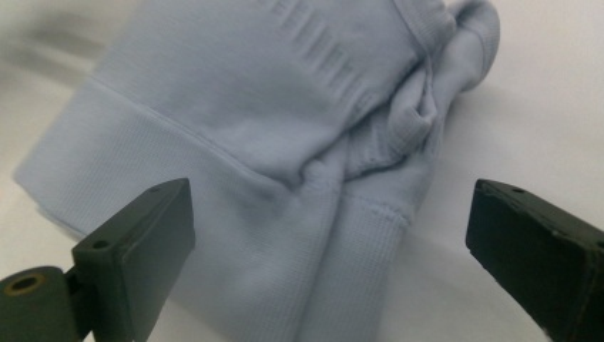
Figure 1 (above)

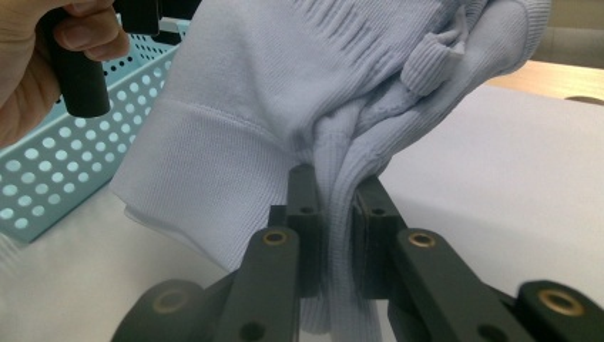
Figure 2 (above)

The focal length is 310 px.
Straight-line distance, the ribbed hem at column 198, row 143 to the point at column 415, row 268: 0.095 m.
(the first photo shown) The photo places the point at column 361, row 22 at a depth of 0.115 m.
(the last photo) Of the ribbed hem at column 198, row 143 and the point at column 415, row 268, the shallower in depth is the point at column 415, row 268.
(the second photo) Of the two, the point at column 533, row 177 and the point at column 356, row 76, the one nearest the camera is the point at column 356, row 76.
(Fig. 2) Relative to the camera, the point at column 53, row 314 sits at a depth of 0.234 m.
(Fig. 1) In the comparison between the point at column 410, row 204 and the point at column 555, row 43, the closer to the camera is the point at column 410, row 204.
